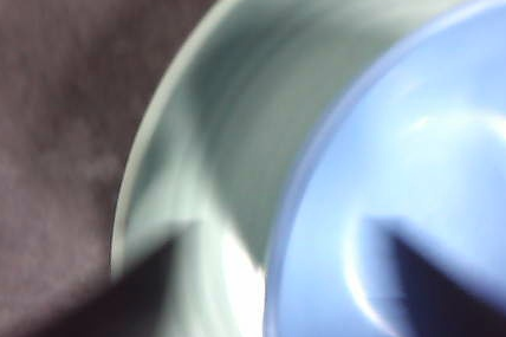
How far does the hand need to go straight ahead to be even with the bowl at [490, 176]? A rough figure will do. 0.05 m along the approach axis.
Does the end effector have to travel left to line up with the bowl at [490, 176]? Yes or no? no
